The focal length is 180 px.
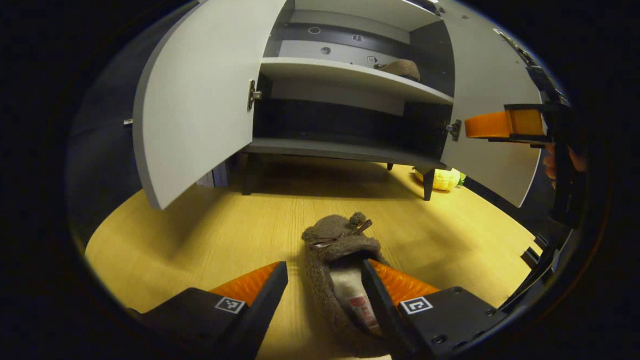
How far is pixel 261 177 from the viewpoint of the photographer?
455 millimetres

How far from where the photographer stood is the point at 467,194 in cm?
48.5

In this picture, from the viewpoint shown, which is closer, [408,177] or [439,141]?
[439,141]

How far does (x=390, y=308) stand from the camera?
0.208 feet

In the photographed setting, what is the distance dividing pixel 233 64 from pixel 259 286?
0.872 feet

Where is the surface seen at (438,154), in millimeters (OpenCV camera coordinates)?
(316, -79, 384)

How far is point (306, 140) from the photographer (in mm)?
381

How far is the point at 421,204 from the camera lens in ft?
1.30

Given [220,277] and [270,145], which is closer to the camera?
[220,277]

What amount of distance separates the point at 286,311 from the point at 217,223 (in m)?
0.21

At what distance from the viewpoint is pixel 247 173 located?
35.6 centimetres

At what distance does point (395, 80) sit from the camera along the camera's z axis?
0.889ft

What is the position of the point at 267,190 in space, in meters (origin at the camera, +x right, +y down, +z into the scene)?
(-0.123, 0.028, 0.392)

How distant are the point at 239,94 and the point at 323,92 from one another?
368 millimetres

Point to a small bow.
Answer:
(360, 228)

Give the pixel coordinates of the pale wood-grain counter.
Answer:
(195, 239)

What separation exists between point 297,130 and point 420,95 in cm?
38.6

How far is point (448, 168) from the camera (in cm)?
35.3
